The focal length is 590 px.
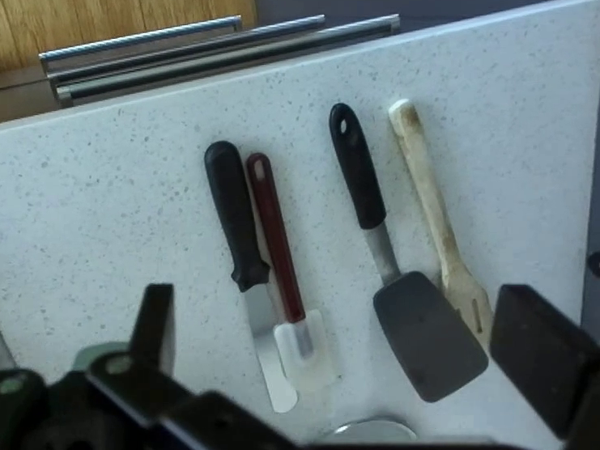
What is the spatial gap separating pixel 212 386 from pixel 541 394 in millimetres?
439

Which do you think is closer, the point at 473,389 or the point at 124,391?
the point at 124,391

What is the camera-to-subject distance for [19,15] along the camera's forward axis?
43.87 inches

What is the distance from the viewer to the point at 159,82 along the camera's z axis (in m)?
0.505

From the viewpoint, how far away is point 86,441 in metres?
0.109

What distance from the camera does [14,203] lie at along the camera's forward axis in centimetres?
41.6

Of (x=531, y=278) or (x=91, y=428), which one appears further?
(x=531, y=278)

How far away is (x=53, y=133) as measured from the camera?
41.3 centimetres

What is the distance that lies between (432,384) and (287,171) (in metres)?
0.242

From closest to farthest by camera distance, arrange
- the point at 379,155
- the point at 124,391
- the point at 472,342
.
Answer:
the point at 124,391
the point at 379,155
the point at 472,342

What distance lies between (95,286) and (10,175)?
11.1cm

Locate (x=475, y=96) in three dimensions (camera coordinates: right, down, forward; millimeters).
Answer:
(152, -113, 553)

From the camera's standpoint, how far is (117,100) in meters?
0.436

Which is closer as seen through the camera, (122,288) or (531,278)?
(122,288)

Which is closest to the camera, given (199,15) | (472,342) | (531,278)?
(472,342)

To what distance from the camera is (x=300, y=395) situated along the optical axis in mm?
588

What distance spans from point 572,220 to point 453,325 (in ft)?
0.599

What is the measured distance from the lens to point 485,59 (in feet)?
1.788

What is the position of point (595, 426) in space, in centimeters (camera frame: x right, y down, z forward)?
(4.5, 3.1, 9.8)

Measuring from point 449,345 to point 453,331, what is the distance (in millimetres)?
13

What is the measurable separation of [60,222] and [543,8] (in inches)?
17.84

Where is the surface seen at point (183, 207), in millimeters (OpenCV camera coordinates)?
(-95, -14, 474)

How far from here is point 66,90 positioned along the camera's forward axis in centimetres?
47.5
